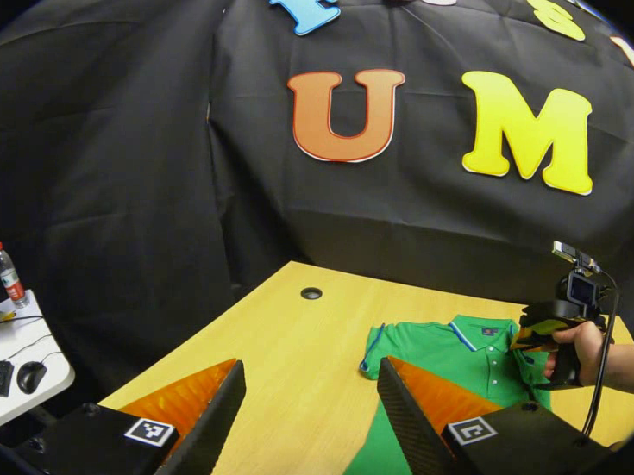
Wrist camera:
From the lens, the shirt located at x=457, y=352 is about 42.2 cm away.
The scene depth at pixel x=304, y=314 is 55.8 cm.
Weighing pixel x=259, y=388 against pixel x=523, y=302 for camera distance, the nearer is pixel x=259, y=388.
The range from the camera to pixel x=392, y=190 is 62.5 cm.
